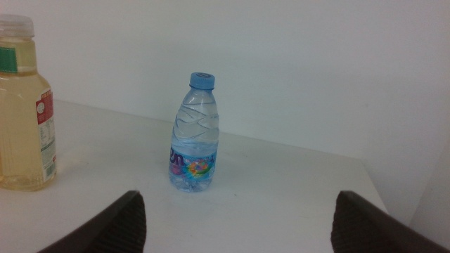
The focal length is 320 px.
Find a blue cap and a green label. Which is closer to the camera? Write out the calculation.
Blue cap: at (202, 80), depth ≈ 40.7 cm
Green label: at (8, 62), depth ≈ 34.1 cm
Depths: 34.1 < 40.7
Closer to the camera: green label
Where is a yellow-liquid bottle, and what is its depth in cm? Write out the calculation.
Location: (27, 126)
Opposite edges: (27, 17), (27, 190)
Size in pixels = 190 - 17 = 173 px
Actual size ≈ 20.8 cm
Distance from the camera = focal length * actual size / size in pixels = 320 * 20.8 / 173 = 38.5 cm
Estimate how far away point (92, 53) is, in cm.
65.6
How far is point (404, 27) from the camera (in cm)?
56.6
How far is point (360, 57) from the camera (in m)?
0.595
